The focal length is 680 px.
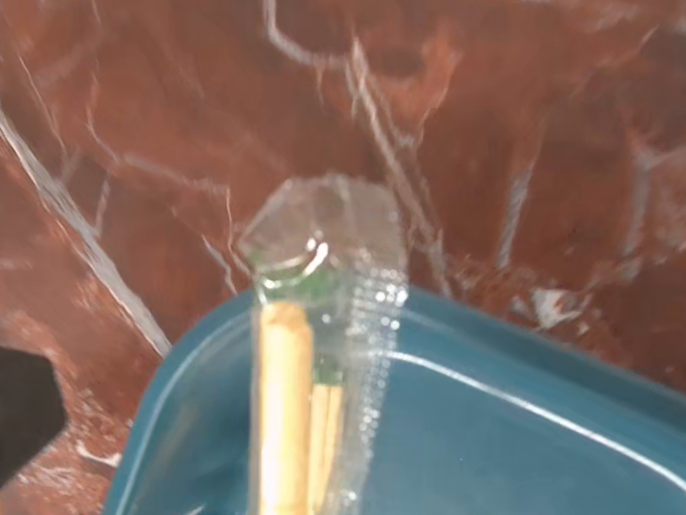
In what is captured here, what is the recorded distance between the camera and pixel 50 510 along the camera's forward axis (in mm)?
228

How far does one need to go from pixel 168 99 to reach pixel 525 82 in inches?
4.33

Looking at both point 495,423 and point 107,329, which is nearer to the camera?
point 495,423

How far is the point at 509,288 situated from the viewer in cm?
19.7

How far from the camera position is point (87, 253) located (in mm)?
231

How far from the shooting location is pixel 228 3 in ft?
0.735

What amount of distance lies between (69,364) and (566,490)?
0.166m

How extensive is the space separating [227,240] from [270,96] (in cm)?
4.3

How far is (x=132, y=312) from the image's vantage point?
0.225 metres

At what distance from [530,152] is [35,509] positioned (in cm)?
20.0

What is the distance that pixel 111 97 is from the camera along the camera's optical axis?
9.15 inches

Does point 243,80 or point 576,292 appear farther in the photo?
point 243,80

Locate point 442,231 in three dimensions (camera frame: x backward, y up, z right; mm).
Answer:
(-203, 6, 27)

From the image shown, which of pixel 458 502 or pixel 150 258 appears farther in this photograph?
pixel 150 258

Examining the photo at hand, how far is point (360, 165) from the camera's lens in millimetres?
210

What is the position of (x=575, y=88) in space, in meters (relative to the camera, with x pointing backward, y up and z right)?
(-0.197, 0.040, 0.061)

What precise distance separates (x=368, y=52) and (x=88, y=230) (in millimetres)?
108

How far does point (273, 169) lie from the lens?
216 millimetres

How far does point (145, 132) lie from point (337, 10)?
0.071m

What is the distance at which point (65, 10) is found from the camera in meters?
0.239

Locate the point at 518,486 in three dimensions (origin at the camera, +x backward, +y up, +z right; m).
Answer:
(-0.187, -0.060, 0.048)
